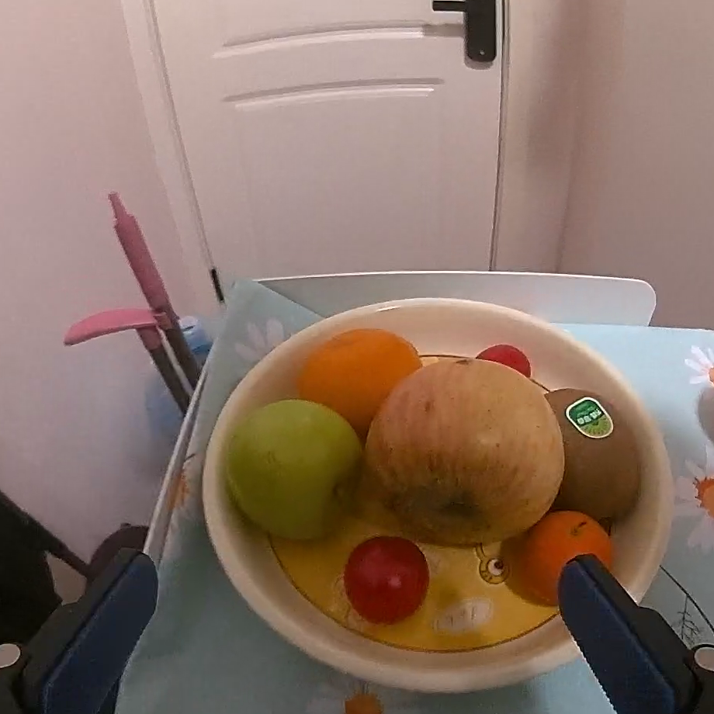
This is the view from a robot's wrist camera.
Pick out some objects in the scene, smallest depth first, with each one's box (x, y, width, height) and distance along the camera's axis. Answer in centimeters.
red cherry tomato: [344, 536, 85, 88], 15.8 cm
green apple: [226, 400, 136, 140], 16.8 cm
cream bowl: [203, 298, 470, 395], 17.1 cm
brown kiwi: [546, 389, 94, 134], 17.1 cm
red cherry tomato: [477, 344, 54, 34], 23.1 cm
white chair: [261, 272, 395, 54], 27.3 cm
pink handled tool: [64, 192, 136, 221], 42.1 cm

